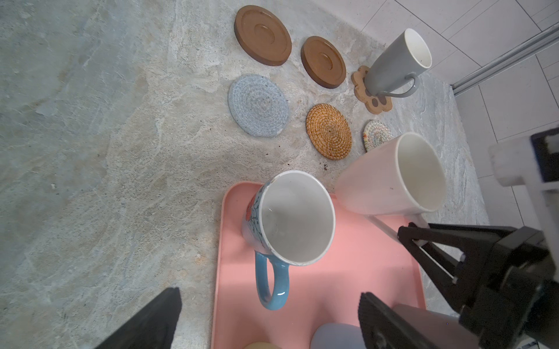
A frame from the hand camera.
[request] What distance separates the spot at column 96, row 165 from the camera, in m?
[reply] 0.216
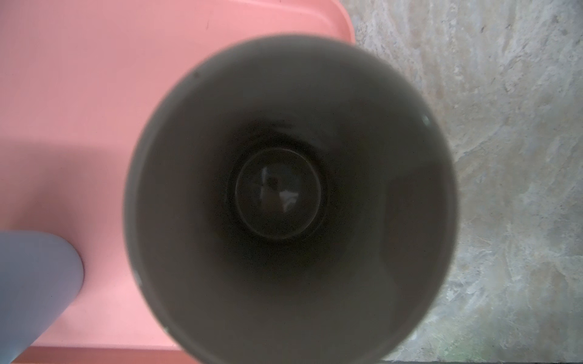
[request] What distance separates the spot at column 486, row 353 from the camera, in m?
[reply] 0.193
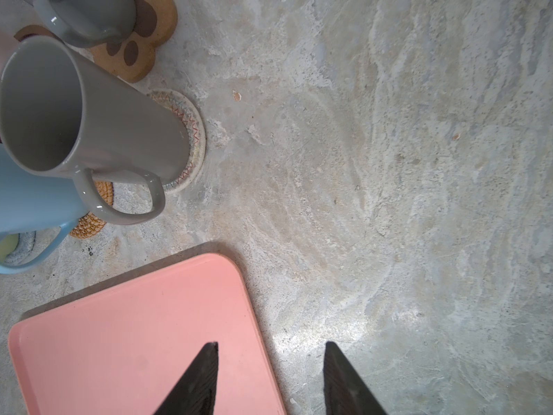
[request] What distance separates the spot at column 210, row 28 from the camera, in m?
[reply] 0.252
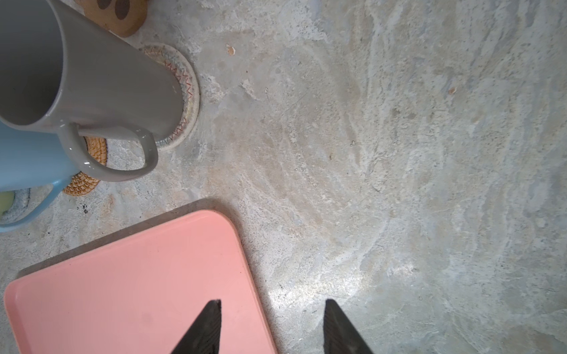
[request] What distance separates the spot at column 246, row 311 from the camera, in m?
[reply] 0.239
